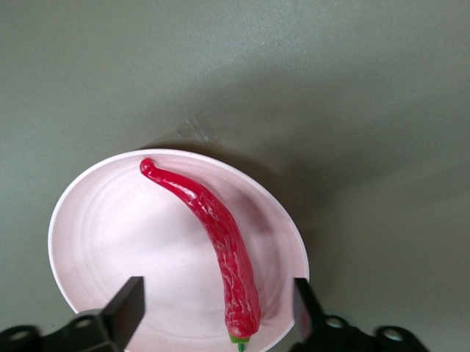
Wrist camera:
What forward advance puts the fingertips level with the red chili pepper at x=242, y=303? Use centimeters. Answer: I'd say 4.3 cm.
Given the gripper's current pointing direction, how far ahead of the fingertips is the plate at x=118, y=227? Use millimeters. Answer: Approximately 64 mm.
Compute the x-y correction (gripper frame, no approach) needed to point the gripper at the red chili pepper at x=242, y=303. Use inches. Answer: Move the gripper 0.6 in right and 1.3 in down.
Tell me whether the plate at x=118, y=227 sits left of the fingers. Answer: Yes.
